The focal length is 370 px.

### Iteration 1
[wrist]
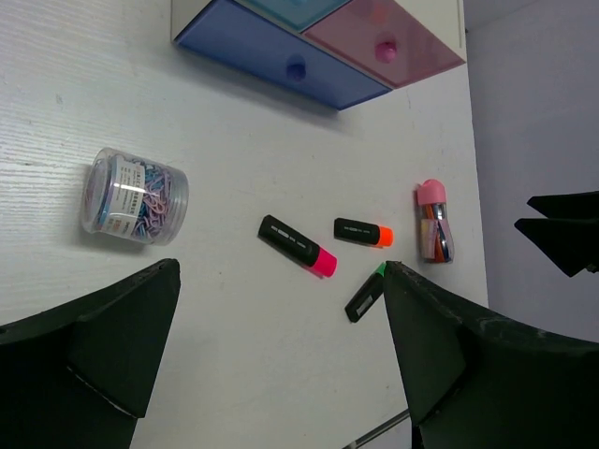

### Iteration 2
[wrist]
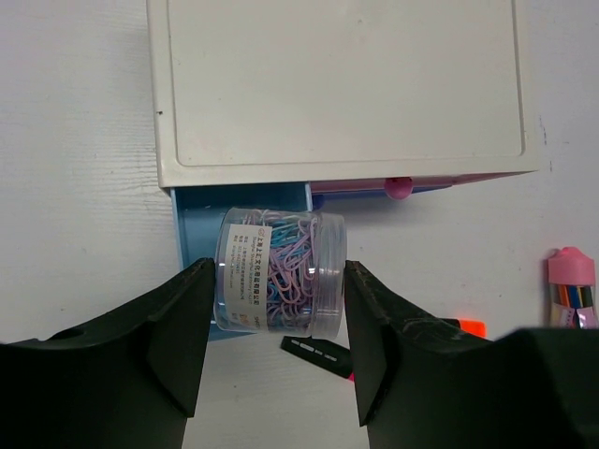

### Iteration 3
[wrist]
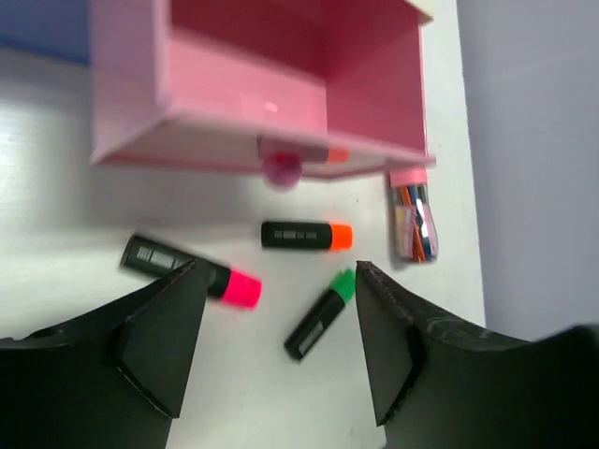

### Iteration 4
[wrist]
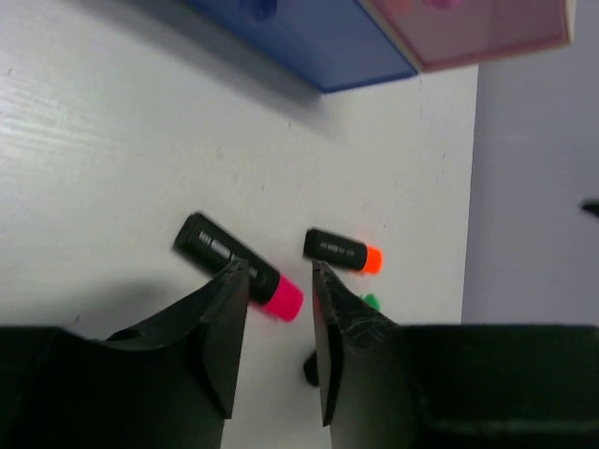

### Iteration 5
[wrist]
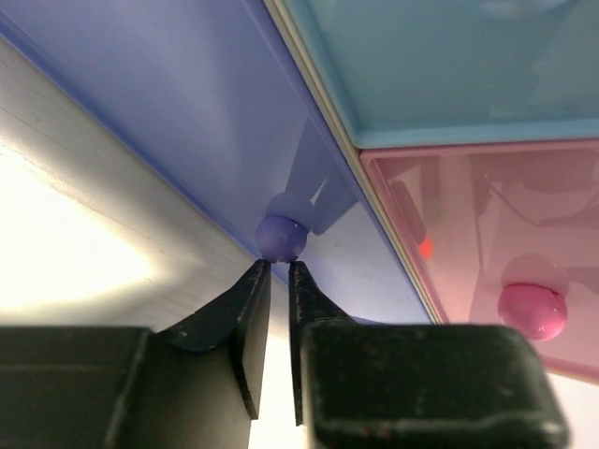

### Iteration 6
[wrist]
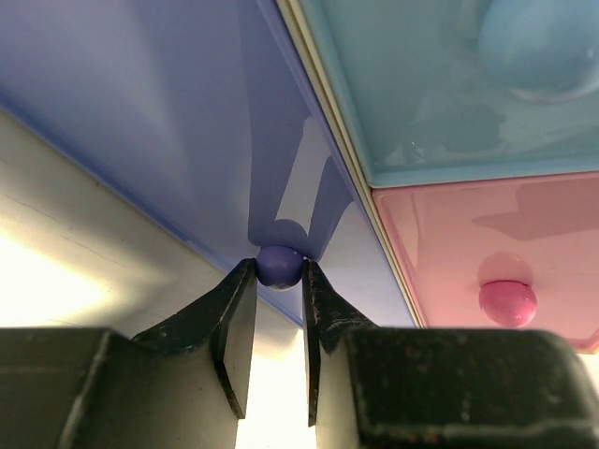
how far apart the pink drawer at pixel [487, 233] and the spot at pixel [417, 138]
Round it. 4 centimeters.
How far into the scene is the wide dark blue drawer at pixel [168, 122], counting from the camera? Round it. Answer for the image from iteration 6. 9 centimeters.
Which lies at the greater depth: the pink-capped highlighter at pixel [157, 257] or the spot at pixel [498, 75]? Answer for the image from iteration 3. The spot at pixel [498, 75].
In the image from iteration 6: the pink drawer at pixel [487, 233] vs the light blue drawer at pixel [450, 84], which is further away The pink drawer.
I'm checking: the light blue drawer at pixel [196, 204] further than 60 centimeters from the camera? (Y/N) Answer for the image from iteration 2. N.
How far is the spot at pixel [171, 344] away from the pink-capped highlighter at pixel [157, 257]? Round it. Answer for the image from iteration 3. 14 centimeters.
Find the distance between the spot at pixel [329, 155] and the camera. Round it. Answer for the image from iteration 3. 17 centimeters.
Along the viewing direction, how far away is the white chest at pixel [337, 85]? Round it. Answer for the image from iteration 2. 20 centimeters.
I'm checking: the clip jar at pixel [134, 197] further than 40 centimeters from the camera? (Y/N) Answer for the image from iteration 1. N.
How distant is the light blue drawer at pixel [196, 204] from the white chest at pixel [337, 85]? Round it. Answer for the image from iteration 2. 12 centimeters.
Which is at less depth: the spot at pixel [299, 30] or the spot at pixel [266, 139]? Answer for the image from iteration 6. The spot at pixel [299, 30].
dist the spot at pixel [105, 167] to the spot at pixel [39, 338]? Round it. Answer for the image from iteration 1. 18 centimeters.
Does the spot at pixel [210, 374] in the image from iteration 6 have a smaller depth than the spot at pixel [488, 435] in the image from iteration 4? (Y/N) N.
